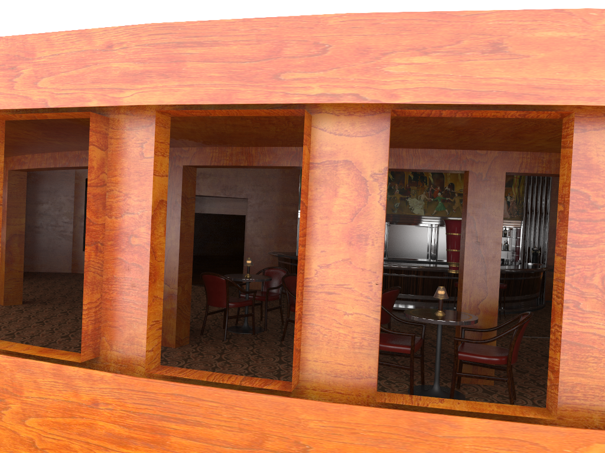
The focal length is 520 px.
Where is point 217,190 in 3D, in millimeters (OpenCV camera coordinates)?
(-2214, -1124, 13683)

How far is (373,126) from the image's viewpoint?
2.73 meters

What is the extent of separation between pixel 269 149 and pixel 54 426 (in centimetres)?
333

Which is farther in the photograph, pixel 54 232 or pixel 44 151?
pixel 54 232

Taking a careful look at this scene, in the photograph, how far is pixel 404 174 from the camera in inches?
571

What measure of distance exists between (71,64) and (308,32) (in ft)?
4.52

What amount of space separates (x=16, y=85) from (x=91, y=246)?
105 cm

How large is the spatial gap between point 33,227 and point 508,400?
11.4m

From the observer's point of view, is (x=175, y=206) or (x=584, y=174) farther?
(x=175, y=206)

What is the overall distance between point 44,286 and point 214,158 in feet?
20.7

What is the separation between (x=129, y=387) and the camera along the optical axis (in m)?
2.84

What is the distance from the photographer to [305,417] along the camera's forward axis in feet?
8.52

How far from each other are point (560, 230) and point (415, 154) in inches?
106

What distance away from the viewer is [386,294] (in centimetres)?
571

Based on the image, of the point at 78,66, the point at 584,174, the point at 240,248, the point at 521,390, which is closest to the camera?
the point at 584,174

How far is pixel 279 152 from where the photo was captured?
5422 millimetres

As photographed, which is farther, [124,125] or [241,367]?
[241,367]

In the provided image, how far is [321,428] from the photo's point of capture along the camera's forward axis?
2578 mm

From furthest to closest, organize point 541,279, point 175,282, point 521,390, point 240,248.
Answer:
point 240,248 → point 541,279 → point 175,282 → point 521,390

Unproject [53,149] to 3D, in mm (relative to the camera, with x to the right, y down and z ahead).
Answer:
(-3145, -1065, 6616)

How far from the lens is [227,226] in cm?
2736

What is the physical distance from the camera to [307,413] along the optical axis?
259cm

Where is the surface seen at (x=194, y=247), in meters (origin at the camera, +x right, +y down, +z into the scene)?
(-5.43, 0.69, 26.39)
